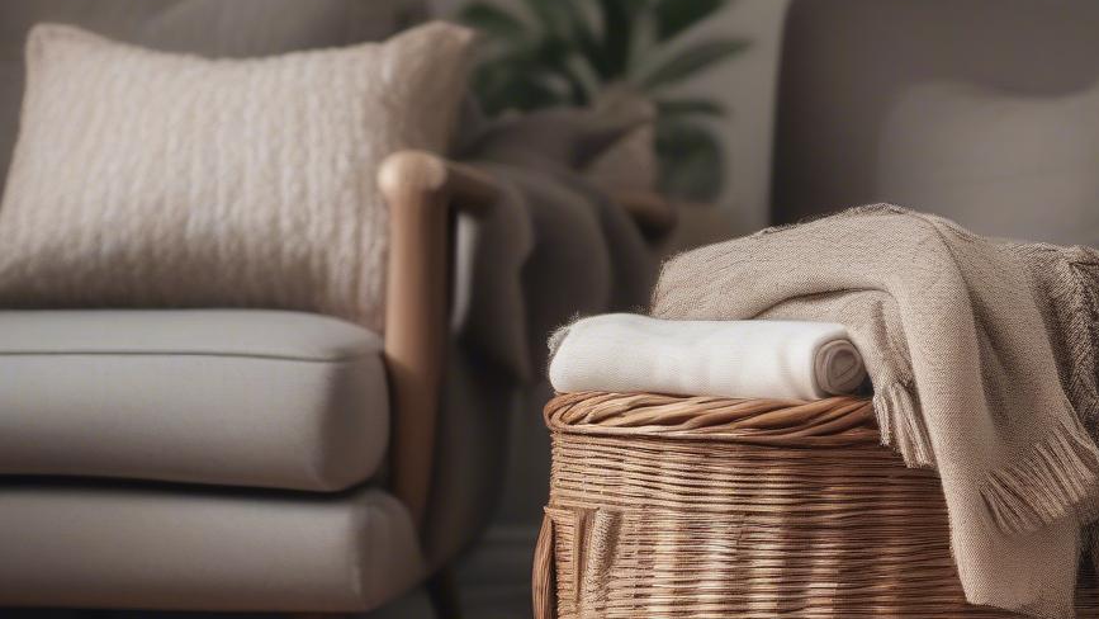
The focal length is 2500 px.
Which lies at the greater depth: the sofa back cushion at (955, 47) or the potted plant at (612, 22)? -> The potted plant.
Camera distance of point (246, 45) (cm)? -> About 271.2 cm.
